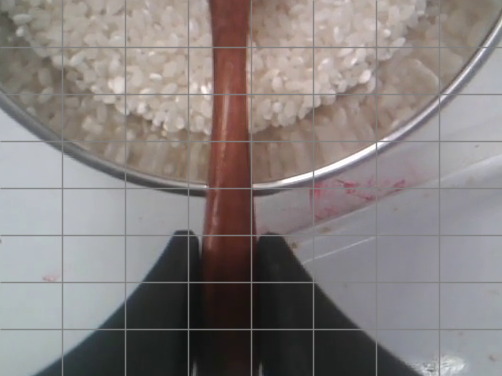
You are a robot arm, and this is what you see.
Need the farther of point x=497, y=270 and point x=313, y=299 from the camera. point x=497, y=270
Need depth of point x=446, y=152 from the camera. About 0.196 m from the camera.
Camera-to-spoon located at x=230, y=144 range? The spoon located at x=230, y=144 sits about 0.105 m away.
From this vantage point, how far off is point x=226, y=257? Point x=226, y=257 sits about 0.106 m away.
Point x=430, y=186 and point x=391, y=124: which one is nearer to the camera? Point x=391, y=124 is closest.
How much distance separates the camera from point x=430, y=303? 0.218 m.
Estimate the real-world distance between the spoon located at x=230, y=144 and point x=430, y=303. Approximately 0.152 m.
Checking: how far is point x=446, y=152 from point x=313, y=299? Roughly 0.130 m.
